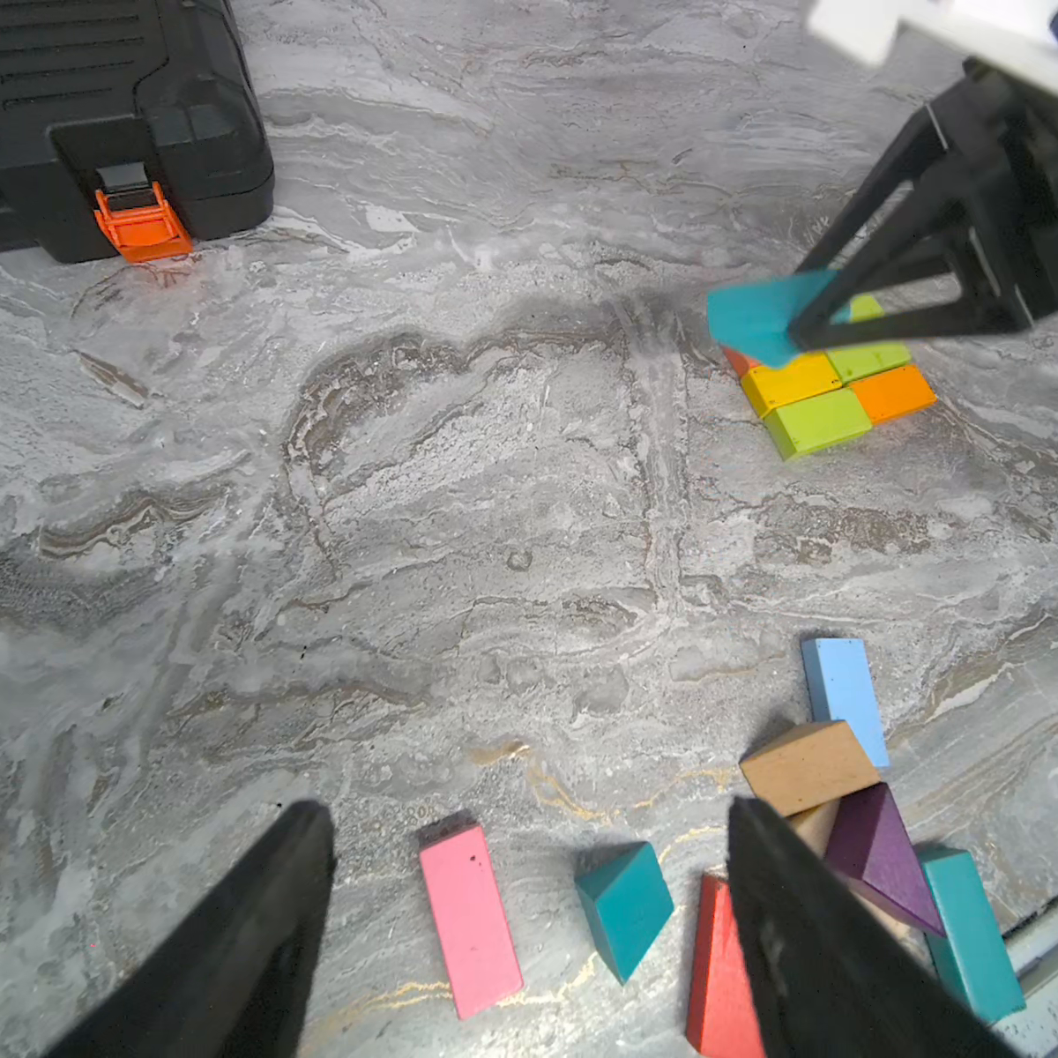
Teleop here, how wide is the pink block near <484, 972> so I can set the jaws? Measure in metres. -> 0.029
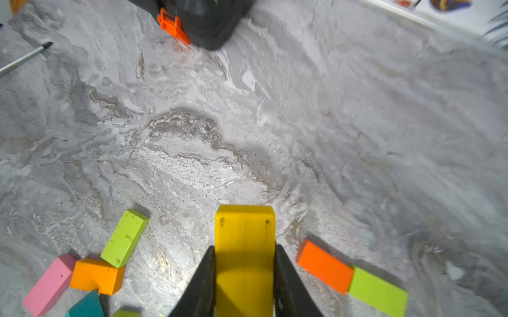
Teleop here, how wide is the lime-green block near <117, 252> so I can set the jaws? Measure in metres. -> 0.032
